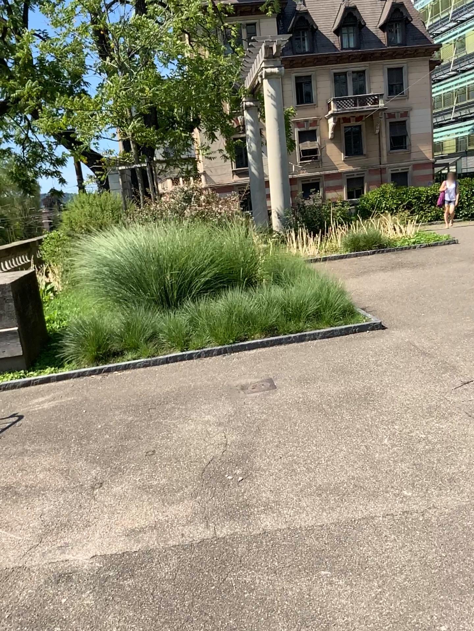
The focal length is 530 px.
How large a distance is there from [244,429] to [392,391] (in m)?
1.10

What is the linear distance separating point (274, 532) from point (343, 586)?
0.45 meters

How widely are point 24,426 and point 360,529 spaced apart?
2.75m

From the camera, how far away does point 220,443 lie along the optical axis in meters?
3.32

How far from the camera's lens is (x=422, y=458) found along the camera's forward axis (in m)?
2.79

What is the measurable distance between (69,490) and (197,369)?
6.86 ft

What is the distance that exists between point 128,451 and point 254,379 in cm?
137

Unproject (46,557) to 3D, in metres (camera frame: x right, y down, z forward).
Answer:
(-0.87, 1.15, 2.45)

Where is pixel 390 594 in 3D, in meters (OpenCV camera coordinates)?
(0.56, 1.04, 1.93)

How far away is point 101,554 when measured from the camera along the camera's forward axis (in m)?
2.41

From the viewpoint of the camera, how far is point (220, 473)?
2965 mm

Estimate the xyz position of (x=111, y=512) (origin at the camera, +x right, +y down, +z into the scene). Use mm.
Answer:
(-643, 1053, 2730)

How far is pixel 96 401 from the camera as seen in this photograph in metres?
4.38

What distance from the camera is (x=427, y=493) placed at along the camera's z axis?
2492 mm

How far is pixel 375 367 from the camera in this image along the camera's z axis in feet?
14.1

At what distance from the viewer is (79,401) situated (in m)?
4.41

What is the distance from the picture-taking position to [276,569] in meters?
2.15

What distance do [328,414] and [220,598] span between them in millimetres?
1694
